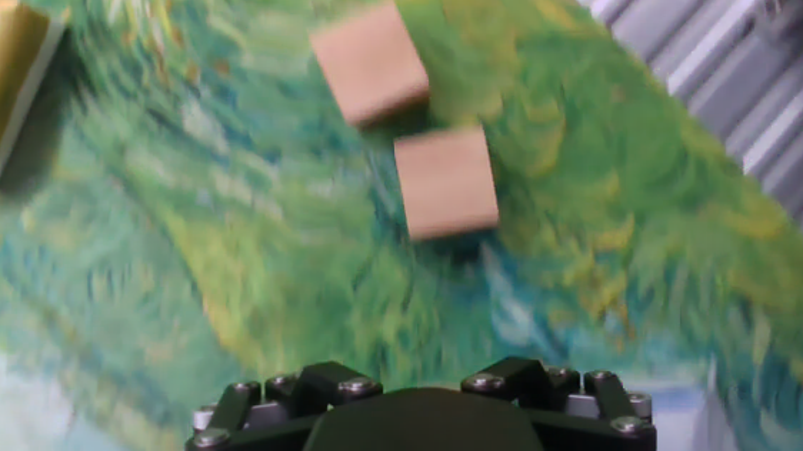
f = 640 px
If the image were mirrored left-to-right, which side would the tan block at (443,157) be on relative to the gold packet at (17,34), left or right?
left
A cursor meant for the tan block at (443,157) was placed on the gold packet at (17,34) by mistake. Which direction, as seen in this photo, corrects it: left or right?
right
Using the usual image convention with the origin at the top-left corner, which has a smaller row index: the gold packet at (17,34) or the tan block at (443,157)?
the gold packet
